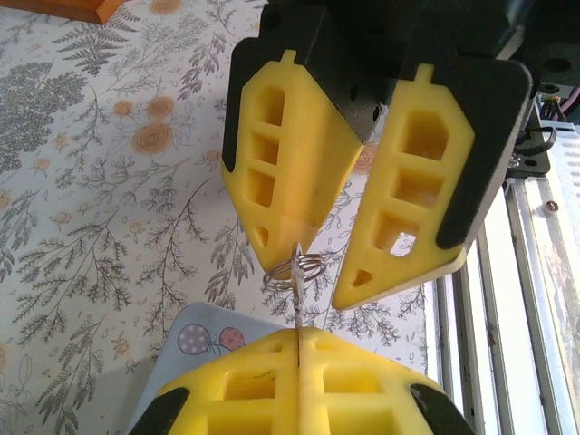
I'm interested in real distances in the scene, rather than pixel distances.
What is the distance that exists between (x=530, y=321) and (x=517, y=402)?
0.193 ft

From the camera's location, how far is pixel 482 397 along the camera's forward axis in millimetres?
234

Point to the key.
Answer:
(296, 298)

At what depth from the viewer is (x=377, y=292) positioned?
0.297ft

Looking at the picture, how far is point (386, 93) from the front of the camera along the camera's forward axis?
0.440 ft

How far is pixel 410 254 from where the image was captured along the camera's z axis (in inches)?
3.33

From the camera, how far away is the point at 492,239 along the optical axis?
11.30 inches

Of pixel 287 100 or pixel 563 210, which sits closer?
pixel 287 100

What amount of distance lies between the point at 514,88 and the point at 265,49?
6.3cm

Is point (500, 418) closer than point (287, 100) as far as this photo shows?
No

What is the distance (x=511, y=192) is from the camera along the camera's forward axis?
306mm

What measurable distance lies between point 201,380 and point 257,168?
6.0 cm

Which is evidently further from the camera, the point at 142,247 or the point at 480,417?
the point at 142,247

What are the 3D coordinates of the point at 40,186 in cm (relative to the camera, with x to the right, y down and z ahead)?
(-23.2, -2.9, 32.0)

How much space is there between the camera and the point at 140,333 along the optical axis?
258mm

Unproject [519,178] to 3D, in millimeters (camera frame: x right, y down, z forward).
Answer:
(202, -36, 311)

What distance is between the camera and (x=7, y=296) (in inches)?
10.76

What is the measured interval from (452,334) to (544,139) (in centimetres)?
21.3
